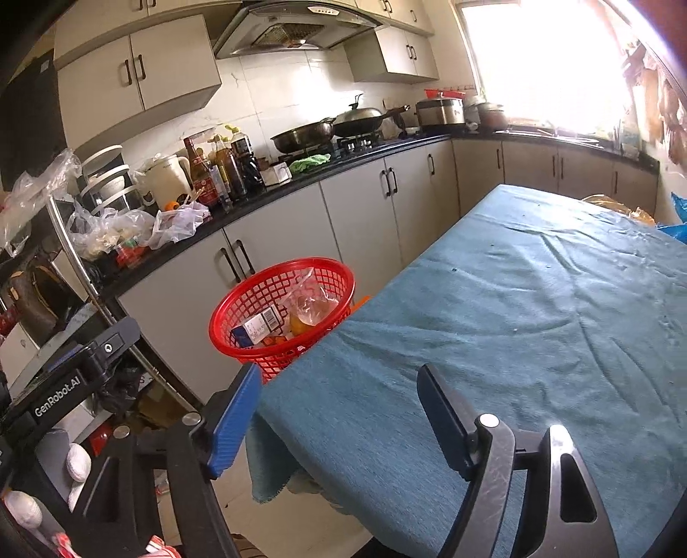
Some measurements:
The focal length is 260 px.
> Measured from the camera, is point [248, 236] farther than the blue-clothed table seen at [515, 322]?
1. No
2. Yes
2. Yes
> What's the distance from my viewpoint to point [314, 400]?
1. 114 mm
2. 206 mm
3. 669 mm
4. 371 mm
2. 206 mm
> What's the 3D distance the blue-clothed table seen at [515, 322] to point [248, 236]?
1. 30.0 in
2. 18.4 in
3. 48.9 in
1. 30.0 in
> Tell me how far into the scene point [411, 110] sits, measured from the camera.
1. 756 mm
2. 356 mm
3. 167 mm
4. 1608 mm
4. 1608 mm
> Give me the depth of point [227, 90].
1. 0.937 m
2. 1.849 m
1. 0.937 m
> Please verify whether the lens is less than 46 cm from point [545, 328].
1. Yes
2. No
1. Yes
